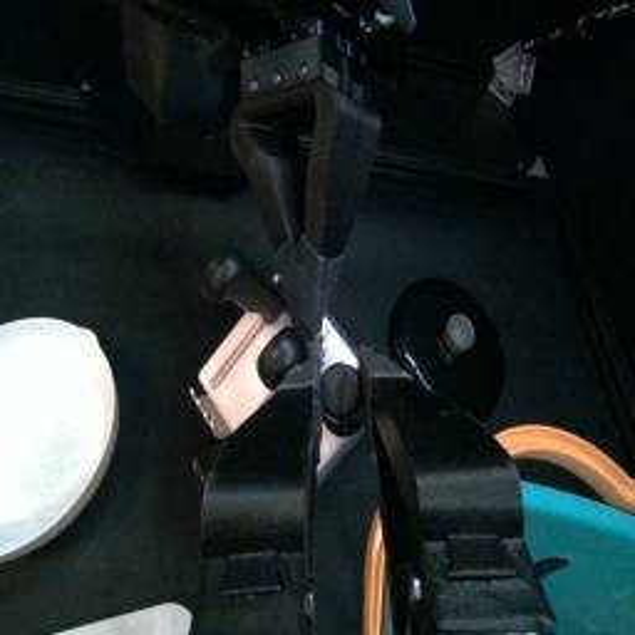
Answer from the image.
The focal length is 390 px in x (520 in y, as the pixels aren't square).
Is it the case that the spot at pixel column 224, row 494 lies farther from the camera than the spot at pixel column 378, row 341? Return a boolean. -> false
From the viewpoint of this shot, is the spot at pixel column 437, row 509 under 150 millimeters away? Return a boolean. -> true
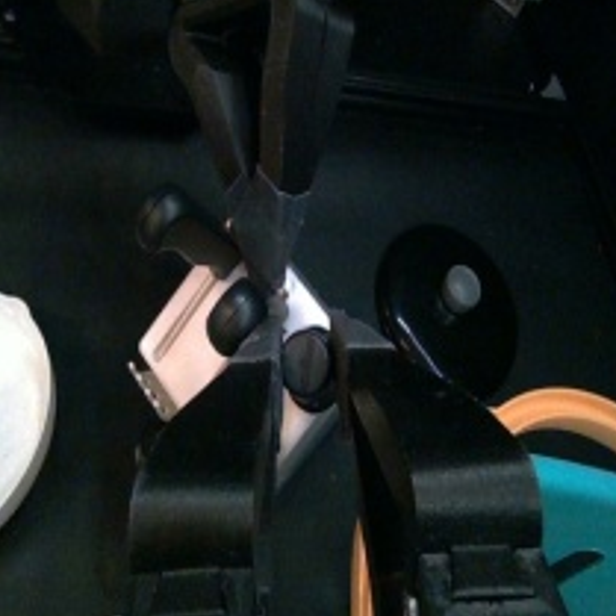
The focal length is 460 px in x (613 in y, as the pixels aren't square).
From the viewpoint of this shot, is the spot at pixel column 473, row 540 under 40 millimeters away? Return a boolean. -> false
